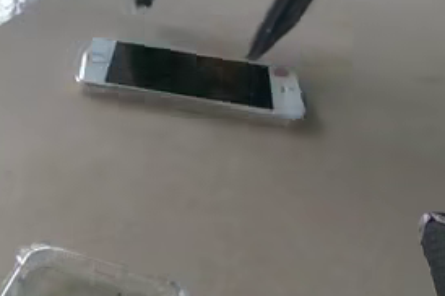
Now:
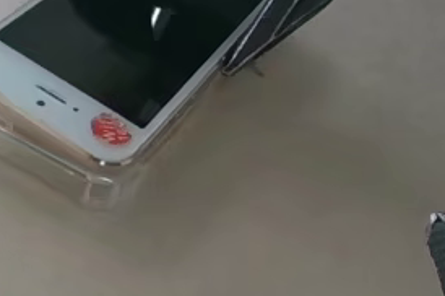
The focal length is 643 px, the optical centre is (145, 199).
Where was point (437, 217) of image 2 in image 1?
on the gripper
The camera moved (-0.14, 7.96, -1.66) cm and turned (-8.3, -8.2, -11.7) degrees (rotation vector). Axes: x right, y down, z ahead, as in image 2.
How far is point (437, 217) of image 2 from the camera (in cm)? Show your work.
In image 1: it moves with the camera, so can't triangulate
Depth by eye ≈ 10.0 cm
